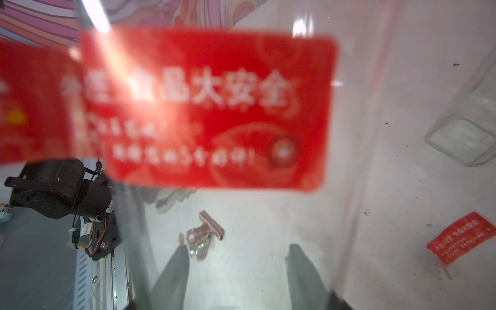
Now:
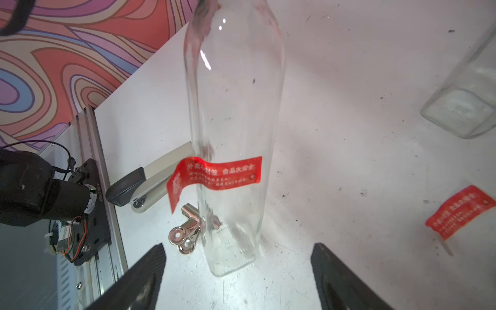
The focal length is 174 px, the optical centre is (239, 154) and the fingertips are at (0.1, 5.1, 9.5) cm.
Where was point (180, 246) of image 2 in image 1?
[195, 250]
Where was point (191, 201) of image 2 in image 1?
[206, 208]
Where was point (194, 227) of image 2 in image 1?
[207, 231]
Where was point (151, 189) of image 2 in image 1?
[171, 193]
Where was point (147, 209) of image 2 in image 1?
[168, 211]
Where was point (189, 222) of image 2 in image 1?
[203, 226]
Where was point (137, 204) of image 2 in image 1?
[158, 205]
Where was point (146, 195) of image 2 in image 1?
[167, 198]
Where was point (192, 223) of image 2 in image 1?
[205, 228]
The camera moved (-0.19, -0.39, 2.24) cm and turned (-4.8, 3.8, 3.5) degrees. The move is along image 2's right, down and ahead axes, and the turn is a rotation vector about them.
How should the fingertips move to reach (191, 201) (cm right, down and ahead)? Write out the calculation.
Same point in image 1: (206, 208)
Lens distortion: small
Corrected for the turn = (206, 208) rotated by (4.8, -3.8, -3.5) degrees = (198, 195)
Disparity in x = 198 − 191 = 7 px, too small to triangulate
Depth by eye ≈ 27.3 cm
Right of the camera ≈ -7.6 cm
Down from the camera ≈ 6.8 cm
Offset = (right, down, depth) − fingertips = (-7.6, 6.8, 27.3) − (0.1, 5.1, 9.5) = (-7.7, 1.7, 17.8) cm
Between the fingers? no
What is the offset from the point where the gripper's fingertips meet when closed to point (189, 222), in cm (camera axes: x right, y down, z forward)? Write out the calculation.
Same point in image 1: (203, 226)
Lens distortion: small
Corrected for the turn = (203, 226) rotated by (4.8, -3.8, -3.5) degrees = (196, 213)
Disparity in y = 213 − 222 = -9 px, too small to triangulate
Depth by eye ≈ 24.4 cm
Right of the camera ≈ -7.0 cm
Down from the camera ≈ 8.9 cm
Offset = (right, down, depth) − fingertips = (-7.0, 8.9, 24.4) − (0.1, 5.1, 9.5) = (-7.1, 3.8, 14.9) cm
Between the fingers? no
